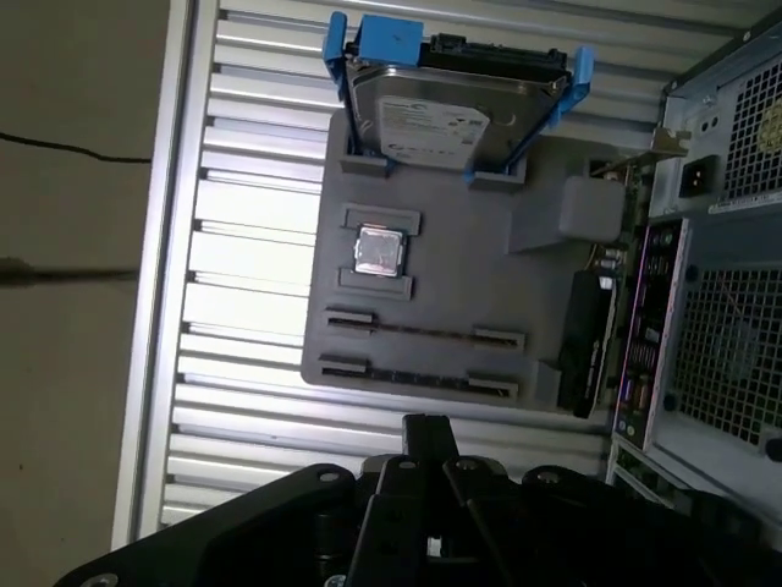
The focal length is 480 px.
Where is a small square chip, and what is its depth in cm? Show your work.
Location: (379, 251)
Endpoints: (354, 247), (404, 254)
Size in pixels = √((404 − 354)² + (254 − 247)²) = 50 px
Physical size ≈ 3.6 cm
Depth = focal length × physical size / size in pixels = 480 × 3.6 / 50 = 34.6 cm
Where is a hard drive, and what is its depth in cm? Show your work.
Location: (446, 103)
Endpoints: (335, 80), (560, 117)
Size in pixels = √((560 − 335)² + (117 − 80)²) = 228 px
Physical size ≈ 11.1 cm
Depth = focal length × physical size / size in pixels = 480 × 11.1 / 228 = 23.4 cm
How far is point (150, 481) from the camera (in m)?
0.372
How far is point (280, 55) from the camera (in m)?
0.360
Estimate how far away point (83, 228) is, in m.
1.152
